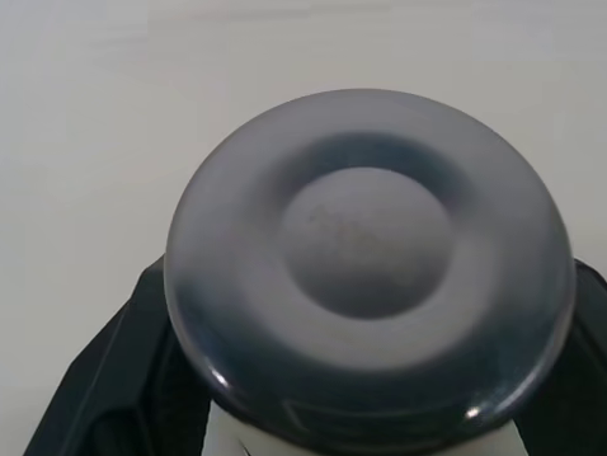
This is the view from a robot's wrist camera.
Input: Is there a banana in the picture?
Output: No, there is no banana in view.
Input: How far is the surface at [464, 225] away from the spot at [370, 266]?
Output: about 1.3 centimetres
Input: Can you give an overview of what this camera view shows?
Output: A shiny, silvery-grey round object with a raised circular centre fills much of the view. Dark gripper parts show on either side of it near the bottom, and the background is a plain, pale surface.
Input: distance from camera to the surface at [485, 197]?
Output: about 6.4 centimetres
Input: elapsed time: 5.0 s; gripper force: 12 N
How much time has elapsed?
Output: 5.0 s
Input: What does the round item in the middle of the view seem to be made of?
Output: It seems to be made of shiny metal.
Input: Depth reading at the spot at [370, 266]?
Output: about 6.1 centimetres
